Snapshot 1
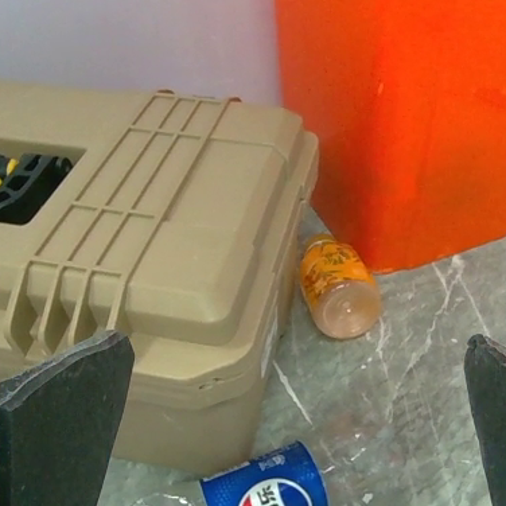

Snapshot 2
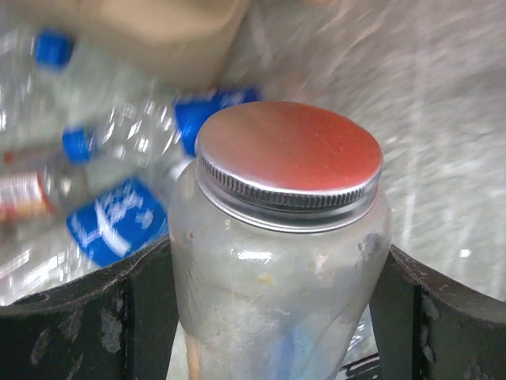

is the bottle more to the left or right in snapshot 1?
right
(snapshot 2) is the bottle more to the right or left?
left
